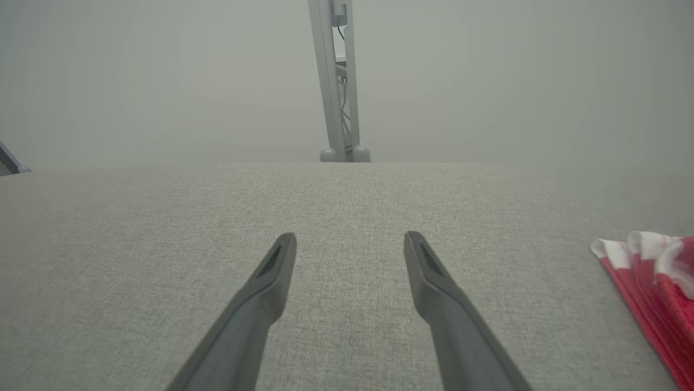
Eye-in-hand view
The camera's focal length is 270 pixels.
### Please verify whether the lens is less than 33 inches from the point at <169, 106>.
yes

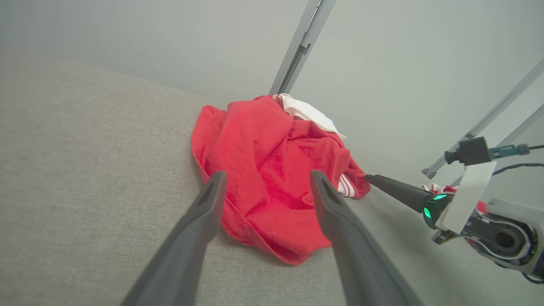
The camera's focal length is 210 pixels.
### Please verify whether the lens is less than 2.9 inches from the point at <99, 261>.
no

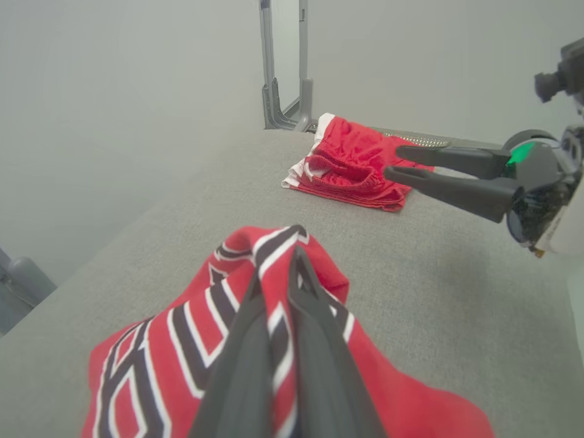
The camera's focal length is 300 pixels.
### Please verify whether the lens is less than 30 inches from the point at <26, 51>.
yes

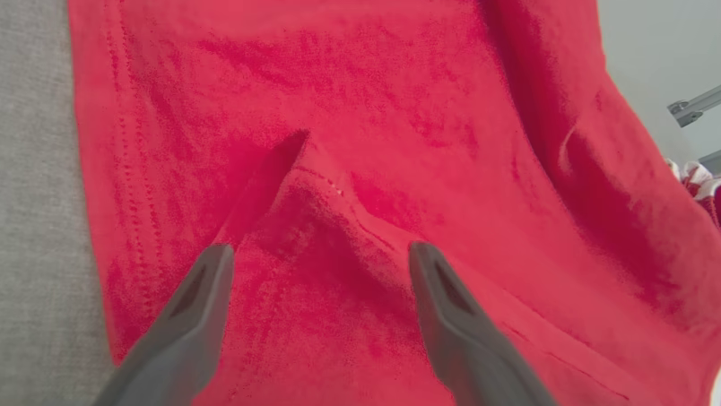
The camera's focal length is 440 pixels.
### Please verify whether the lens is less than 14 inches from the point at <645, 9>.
no

